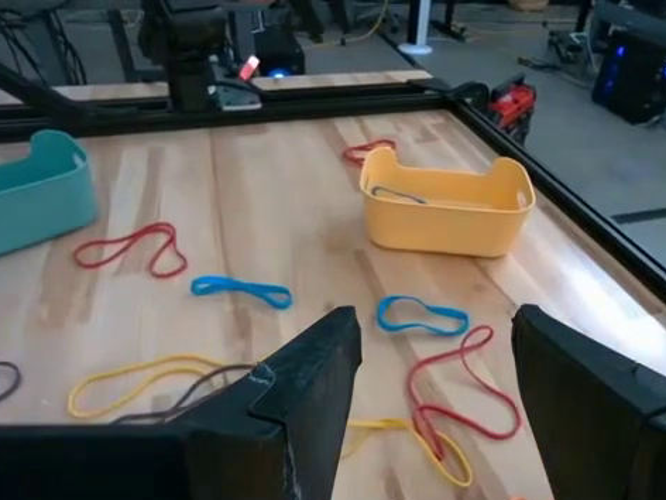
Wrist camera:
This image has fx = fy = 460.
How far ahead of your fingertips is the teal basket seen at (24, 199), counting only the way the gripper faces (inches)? 10.3 in
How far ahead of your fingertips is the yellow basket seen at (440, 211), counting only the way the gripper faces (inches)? 10.9 in
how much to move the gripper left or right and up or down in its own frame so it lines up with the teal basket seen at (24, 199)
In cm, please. left: 31.5 cm and down: 3.6 cm
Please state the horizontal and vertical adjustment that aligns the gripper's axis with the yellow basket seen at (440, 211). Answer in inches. right: 0.9 in and down: 1.9 in
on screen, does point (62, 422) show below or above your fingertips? below
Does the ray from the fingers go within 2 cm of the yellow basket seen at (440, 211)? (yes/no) no
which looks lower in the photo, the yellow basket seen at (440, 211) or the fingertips the fingertips
